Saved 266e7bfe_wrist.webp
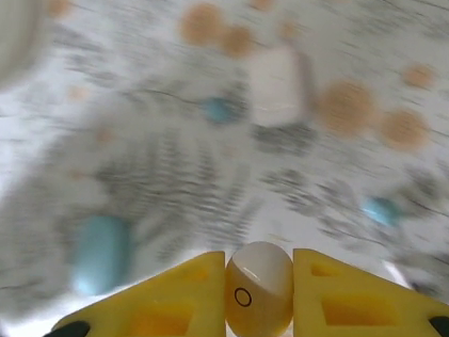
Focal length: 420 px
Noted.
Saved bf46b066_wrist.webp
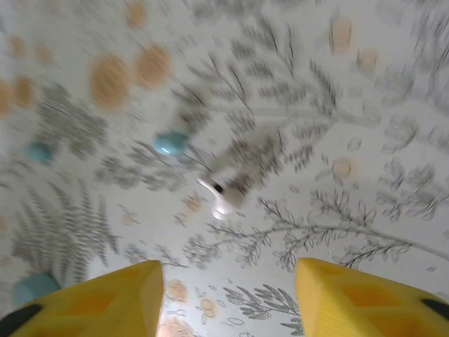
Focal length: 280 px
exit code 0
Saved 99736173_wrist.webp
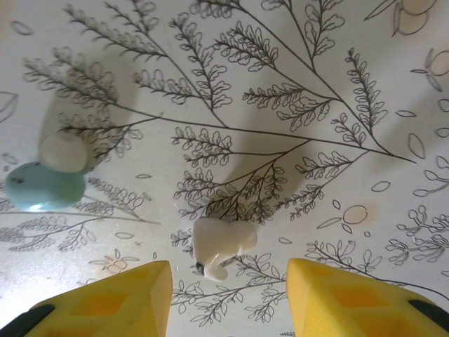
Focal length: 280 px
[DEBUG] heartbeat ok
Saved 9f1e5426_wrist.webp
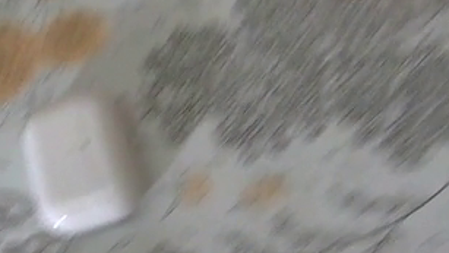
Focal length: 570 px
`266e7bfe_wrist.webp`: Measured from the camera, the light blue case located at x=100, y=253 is 0.313 metres away.
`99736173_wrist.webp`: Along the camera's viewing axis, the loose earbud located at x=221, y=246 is 0.091 metres out.
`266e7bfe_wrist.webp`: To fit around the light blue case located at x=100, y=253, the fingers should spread 0.045 metres.
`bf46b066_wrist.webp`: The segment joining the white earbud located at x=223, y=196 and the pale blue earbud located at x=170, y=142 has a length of 0.048 metres.
